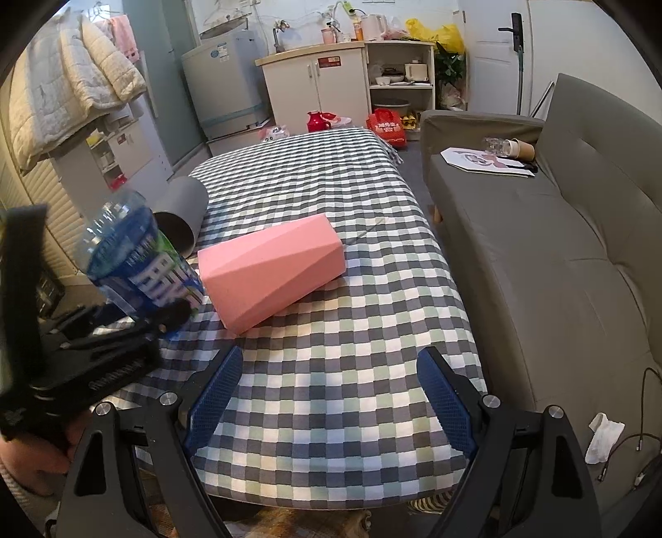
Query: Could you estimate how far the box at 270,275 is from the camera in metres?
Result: approximately 0.159 meters
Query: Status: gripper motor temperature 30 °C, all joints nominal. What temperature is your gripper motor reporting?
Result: My gripper motor is reporting 30 °C.
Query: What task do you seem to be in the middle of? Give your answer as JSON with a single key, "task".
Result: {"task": "handling objects on a cloth-covered table with grippers"}
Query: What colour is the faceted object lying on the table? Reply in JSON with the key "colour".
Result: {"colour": "pink"}
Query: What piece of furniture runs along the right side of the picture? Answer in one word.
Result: Sofa
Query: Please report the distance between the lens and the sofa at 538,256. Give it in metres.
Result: approximately 0.431 meters
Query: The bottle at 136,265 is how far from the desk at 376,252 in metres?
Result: approximately 0.187 meters
